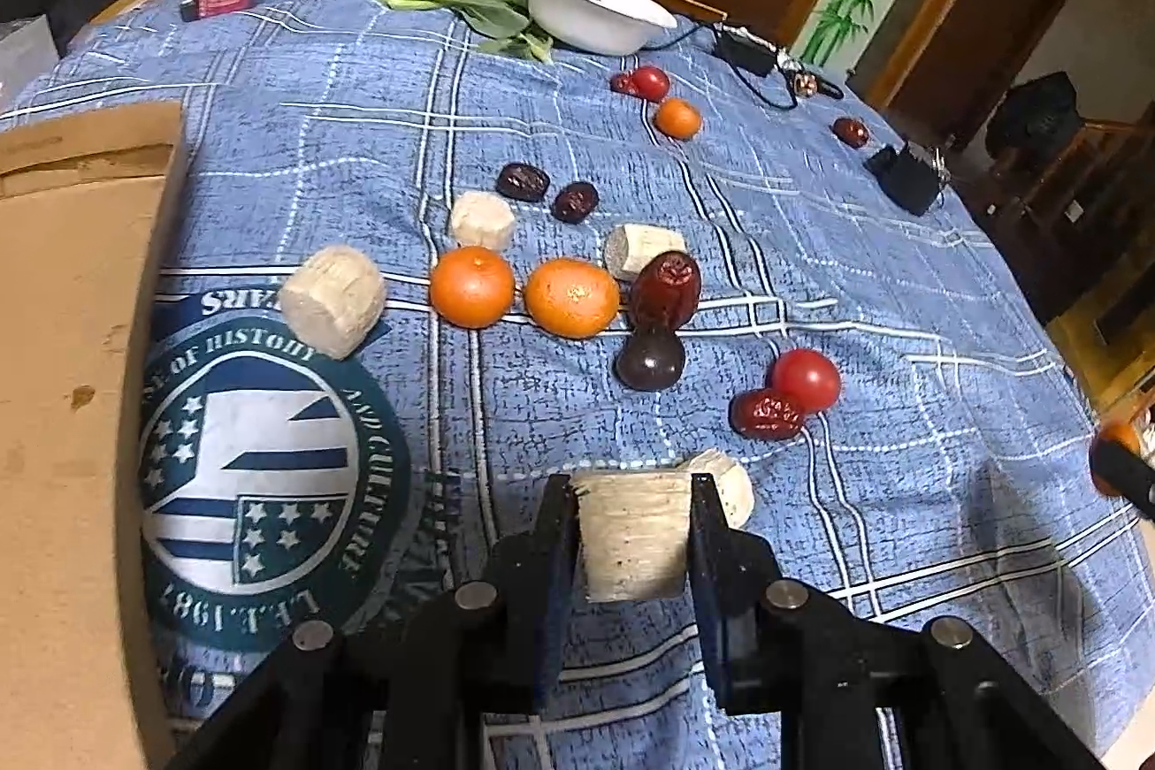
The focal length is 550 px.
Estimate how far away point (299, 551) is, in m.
0.131
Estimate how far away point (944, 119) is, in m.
3.936
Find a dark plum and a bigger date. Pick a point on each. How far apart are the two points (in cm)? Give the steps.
Dark plum: pixel (648, 359), depth ≈ 20.8 cm
Bigger date: pixel (666, 288), depth ≈ 21.3 cm
Gap in the image plane ≈ 2.9 cm
Depth gap = 21.3 - 20.8 = 0.5 cm
Straight-line distance = √(gap in the image plane² + depth gap²) = √(2.9² + 0.5²) = 2.9 cm
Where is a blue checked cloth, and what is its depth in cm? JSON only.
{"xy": [810, 248], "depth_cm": 34.7}
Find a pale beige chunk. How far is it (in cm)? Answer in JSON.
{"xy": [631, 536], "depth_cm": 10.9}
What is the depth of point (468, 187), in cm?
26.1
